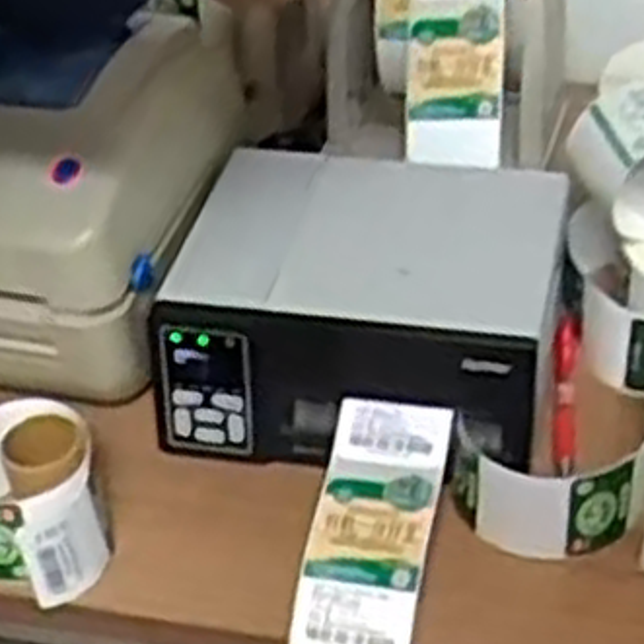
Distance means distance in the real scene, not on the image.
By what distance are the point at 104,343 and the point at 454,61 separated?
0.278 m

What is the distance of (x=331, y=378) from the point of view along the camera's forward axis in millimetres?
788

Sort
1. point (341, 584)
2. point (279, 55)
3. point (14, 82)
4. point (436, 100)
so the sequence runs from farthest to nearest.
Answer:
point (279, 55) → point (436, 100) → point (14, 82) → point (341, 584)

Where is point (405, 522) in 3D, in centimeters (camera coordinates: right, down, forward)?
(4.5, 10.8, 74.8)

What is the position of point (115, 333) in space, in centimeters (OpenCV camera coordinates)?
(-12.0, 0.7, 81.6)

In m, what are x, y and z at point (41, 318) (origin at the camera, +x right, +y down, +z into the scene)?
(-0.161, -0.002, 0.804)

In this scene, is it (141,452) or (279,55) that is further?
(279,55)

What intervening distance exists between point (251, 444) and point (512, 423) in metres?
0.157

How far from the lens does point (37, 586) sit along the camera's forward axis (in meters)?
0.746

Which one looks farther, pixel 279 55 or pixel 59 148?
pixel 279 55

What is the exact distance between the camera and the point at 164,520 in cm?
80.8

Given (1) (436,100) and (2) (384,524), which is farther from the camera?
(1) (436,100)

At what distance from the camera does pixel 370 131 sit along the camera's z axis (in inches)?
41.30

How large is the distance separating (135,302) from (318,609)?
215 mm

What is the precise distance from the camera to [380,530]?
747 mm

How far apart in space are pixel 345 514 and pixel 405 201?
0.736ft

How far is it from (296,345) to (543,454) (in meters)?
0.169

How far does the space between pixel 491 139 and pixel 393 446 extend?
0.235 m

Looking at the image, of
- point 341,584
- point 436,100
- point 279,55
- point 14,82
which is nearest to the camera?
point 341,584

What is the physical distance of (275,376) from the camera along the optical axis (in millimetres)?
798

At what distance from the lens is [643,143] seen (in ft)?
2.623

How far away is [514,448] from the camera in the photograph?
31.01 inches

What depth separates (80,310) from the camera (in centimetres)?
79.5
